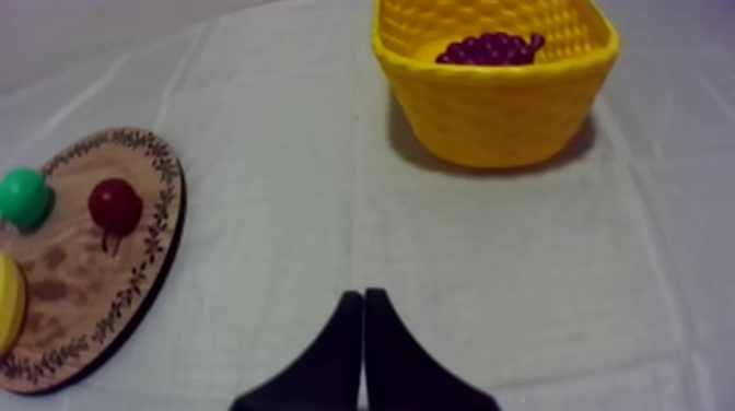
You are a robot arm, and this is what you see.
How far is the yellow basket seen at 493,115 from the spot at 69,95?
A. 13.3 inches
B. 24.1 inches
B
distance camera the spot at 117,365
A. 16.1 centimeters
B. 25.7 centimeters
B
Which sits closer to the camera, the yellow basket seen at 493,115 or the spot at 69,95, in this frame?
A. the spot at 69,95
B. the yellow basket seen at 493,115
B
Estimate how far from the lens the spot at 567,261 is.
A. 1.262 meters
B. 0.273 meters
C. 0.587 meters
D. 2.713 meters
B
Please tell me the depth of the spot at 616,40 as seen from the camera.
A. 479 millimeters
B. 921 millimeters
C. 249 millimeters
C
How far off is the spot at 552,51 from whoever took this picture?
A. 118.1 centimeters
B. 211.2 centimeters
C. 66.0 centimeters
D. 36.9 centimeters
D
